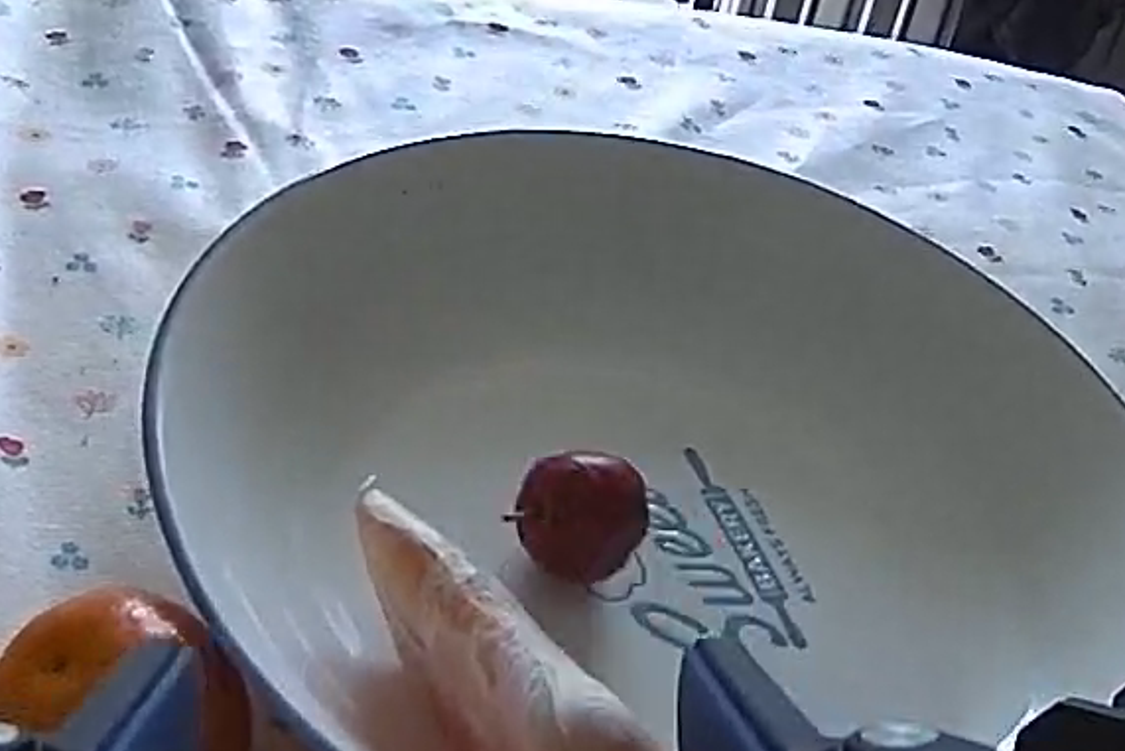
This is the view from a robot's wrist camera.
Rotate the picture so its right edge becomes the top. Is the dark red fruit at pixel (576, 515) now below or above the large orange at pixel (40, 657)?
Above.
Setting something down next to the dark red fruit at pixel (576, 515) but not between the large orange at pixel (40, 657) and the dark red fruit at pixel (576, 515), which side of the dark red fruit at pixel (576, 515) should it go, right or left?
Right.
